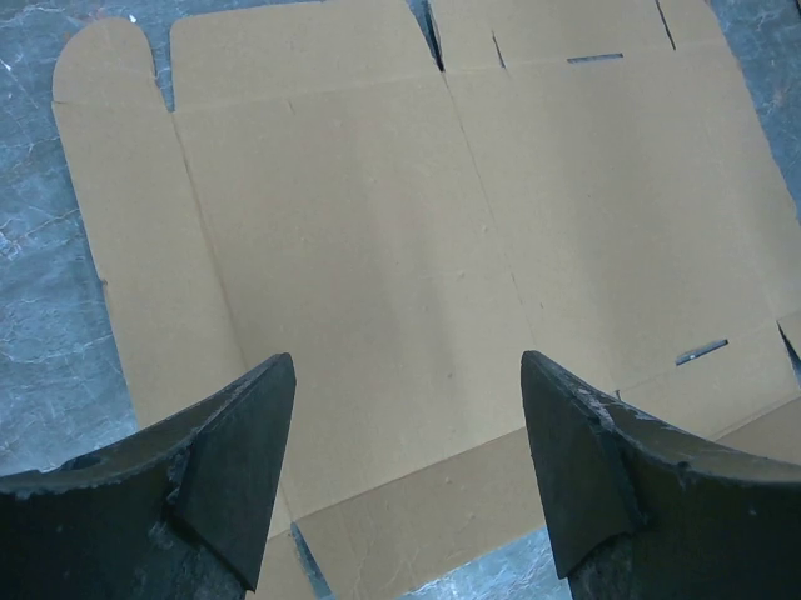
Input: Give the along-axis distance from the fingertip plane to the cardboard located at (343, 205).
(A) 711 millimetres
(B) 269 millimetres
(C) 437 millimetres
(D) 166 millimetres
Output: D
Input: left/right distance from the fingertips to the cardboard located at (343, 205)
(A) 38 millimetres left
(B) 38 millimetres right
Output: A
